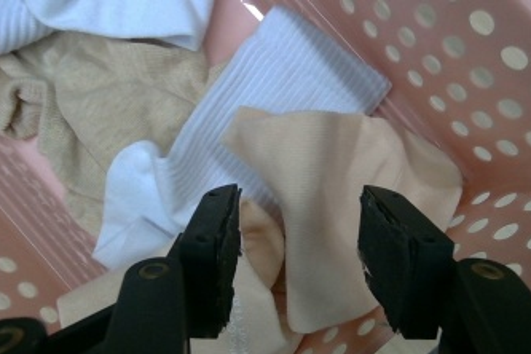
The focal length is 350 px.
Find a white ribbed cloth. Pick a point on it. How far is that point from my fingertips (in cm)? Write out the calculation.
Where the fingertips would meet: pixel (297, 211), depth ~ 11.2 cm
White ribbed cloth: pixel (291, 72), depth ~ 16.3 cm
Forward = object depth - fingertip depth = 16.3 - 11.2 = 5.1 cm
Right of the fingertips ~ 0.1 cm
Down from the fingertips ~ -6.2 cm
Total distance = sqrt(forward**2 + right**2 + down**2) = sqrt(5.1**2 + 0.1**2 + (-6.2)**2) = 8.0 cm
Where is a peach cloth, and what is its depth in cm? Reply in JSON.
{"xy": [319, 153], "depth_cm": 11.6}
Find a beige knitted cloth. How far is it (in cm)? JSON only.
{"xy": [96, 91], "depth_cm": 15.5}
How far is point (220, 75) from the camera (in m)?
0.159
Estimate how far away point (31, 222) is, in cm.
17.4
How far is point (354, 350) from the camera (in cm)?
13.0
